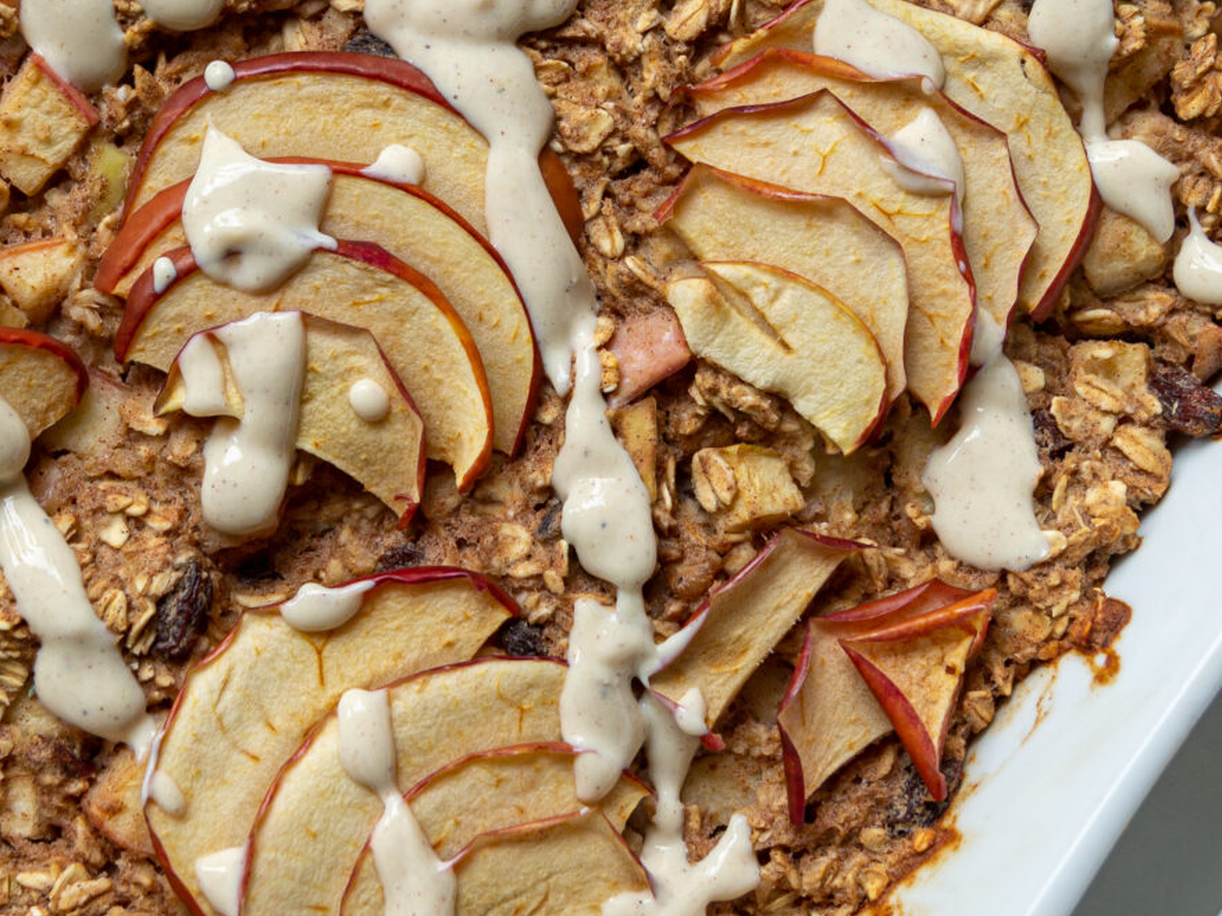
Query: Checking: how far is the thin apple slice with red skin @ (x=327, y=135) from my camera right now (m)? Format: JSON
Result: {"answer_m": 0.409}
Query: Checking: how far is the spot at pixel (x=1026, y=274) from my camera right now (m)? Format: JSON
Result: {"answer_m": 0.418}
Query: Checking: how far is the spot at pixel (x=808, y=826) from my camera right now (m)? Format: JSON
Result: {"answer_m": 0.418}
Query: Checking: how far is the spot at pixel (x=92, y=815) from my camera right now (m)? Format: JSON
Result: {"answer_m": 0.412}
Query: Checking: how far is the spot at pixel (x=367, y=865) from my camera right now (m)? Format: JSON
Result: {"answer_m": 0.402}
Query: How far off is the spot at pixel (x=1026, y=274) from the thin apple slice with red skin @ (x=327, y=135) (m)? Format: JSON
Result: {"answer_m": 0.101}
